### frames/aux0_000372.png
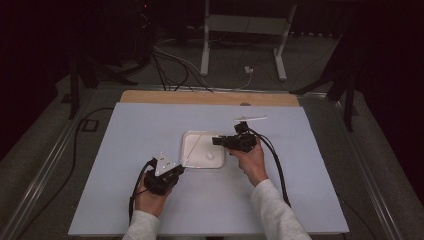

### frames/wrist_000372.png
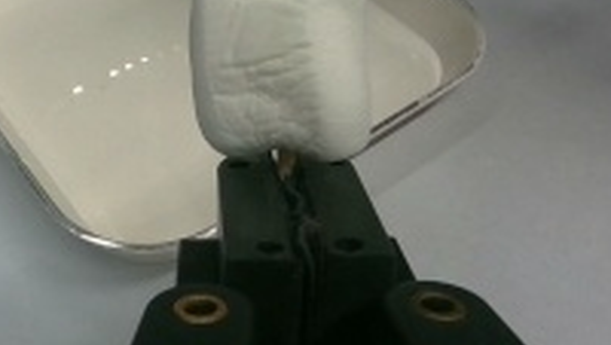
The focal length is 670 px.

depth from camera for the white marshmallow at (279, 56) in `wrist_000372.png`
That's 91 mm.
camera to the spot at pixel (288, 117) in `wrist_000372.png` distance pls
Roughly 94 mm.
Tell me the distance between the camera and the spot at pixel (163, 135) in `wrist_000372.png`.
Roughly 203 mm.
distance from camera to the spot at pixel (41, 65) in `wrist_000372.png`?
About 214 mm from the camera.
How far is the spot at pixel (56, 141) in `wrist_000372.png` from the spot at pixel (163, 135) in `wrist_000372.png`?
33 mm or so.
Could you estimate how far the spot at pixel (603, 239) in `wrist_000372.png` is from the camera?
Roughly 200 mm from the viewpoint.
